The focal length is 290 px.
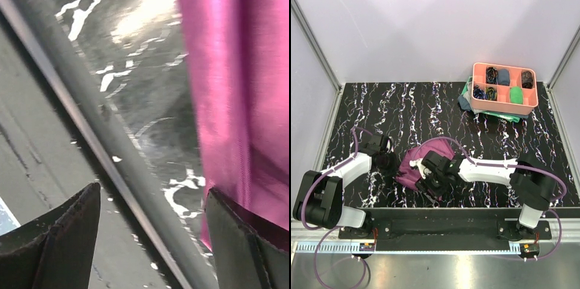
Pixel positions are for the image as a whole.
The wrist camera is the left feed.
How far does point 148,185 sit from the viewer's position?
194mm

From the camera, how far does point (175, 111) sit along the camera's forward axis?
16.3cm

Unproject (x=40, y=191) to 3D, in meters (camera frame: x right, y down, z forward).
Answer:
(-0.086, 0.039, 0.240)

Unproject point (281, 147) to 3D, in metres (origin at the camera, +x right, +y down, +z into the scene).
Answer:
(0.066, 0.001, 0.137)

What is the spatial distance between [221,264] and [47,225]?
2.67 inches

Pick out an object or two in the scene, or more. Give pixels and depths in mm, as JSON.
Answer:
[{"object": "frame rail", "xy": [10, 107], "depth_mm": 218}]

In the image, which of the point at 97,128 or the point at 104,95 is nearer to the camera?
the point at 104,95

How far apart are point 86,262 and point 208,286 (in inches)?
4.83

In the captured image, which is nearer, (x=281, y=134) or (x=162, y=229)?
(x=281, y=134)

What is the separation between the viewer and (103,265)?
24.2cm

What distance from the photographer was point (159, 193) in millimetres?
192

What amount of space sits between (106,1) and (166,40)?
0.128 ft

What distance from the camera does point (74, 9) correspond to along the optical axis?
16.6 cm

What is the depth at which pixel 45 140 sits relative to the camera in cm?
21.6

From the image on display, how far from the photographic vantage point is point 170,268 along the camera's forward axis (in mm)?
220

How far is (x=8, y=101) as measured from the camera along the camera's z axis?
8.52 inches

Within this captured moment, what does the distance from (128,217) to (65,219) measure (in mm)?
120
